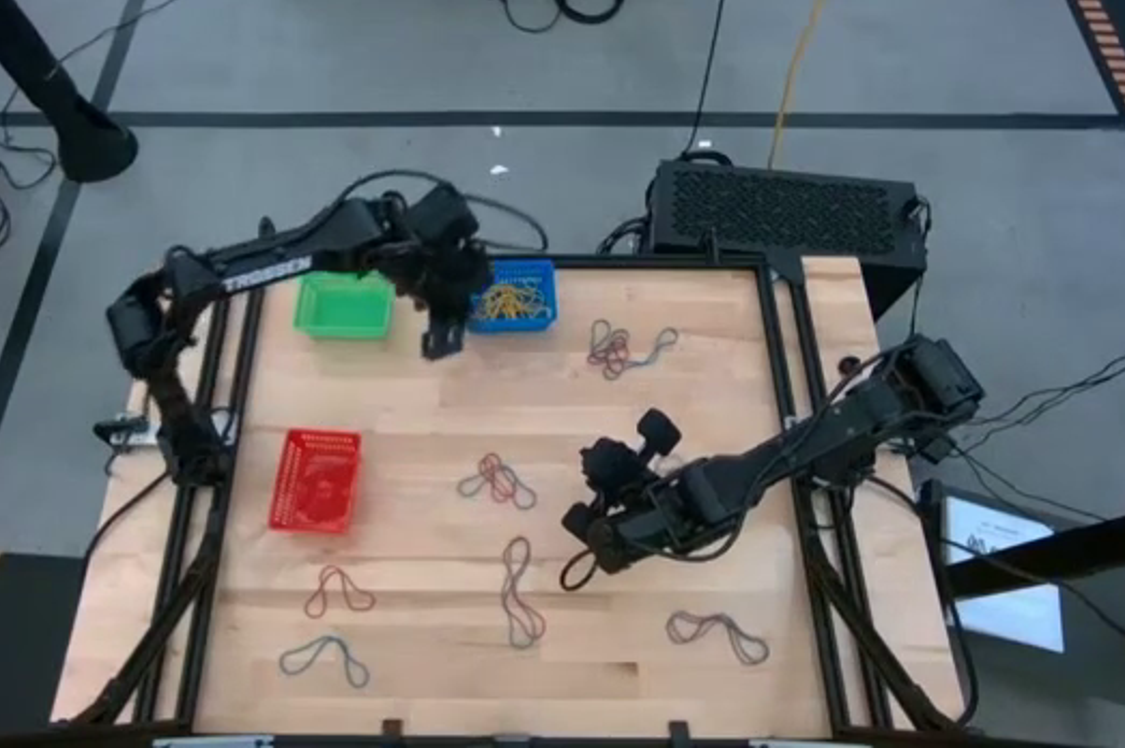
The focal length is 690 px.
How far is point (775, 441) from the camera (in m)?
0.686
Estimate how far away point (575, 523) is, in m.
0.835
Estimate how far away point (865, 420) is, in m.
0.647
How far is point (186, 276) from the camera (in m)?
0.672
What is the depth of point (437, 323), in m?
0.857
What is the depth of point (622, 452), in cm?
80.2
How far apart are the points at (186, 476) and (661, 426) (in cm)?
64.4
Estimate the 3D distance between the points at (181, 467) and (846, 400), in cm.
81.2
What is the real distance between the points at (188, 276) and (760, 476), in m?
0.602
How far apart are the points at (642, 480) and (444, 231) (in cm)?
37.2
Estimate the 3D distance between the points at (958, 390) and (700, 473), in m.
0.254
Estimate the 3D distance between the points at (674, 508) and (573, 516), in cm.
14.5
